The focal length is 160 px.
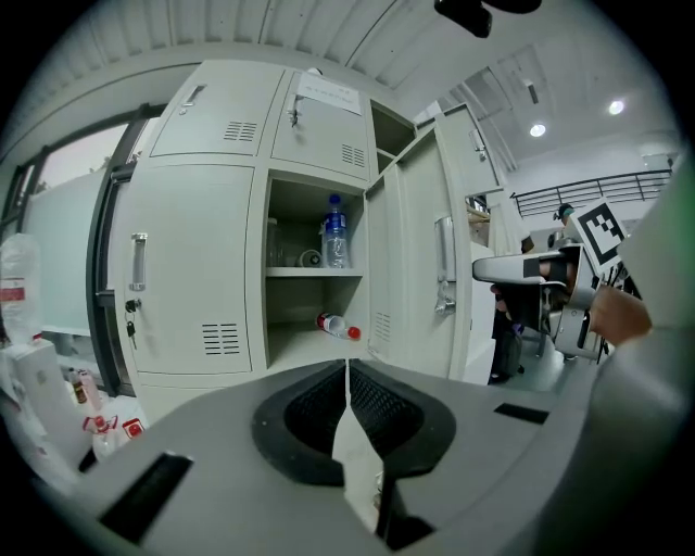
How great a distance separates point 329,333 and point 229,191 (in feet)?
1.600

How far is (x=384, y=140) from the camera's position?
0.636 metres

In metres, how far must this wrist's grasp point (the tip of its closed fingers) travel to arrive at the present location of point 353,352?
0.312

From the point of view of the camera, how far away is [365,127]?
0.412m

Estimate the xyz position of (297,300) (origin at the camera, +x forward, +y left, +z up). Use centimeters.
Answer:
(72.4, 22.6, -9.1)

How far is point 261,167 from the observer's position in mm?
286

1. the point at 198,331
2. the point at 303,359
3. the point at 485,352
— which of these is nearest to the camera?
the point at 198,331

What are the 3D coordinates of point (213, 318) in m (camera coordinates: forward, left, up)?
(0.249, 0.245, -0.071)

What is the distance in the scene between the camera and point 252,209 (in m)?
0.282

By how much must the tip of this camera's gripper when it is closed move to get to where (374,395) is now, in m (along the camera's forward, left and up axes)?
(-0.032, -0.007, -0.010)

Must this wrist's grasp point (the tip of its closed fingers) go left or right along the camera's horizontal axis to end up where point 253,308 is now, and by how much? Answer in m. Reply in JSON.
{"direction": "left", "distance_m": 0.184}

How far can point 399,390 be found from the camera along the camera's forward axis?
2.67 inches

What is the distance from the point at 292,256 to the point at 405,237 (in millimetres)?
532

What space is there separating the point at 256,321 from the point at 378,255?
30.0 cm

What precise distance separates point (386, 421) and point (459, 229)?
224mm

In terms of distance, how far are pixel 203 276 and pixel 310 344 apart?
1.042 feet

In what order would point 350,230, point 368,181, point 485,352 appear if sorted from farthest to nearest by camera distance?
1. point 485,352
2. point 350,230
3. point 368,181

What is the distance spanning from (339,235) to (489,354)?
98.0 centimetres

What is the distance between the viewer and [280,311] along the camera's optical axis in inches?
27.17

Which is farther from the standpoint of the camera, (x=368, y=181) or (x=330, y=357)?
(x=368, y=181)

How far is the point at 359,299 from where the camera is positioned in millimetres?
472

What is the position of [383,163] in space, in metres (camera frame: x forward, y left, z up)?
(0.557, -0.145, 0.459)

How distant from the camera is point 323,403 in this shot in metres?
0.077

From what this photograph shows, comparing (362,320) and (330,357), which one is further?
(362,320)

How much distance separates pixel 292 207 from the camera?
0.517 metres

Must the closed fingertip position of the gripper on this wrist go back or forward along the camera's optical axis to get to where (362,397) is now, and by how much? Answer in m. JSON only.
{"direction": "back", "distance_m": 0.023}

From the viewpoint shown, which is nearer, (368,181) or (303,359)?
(303,359)
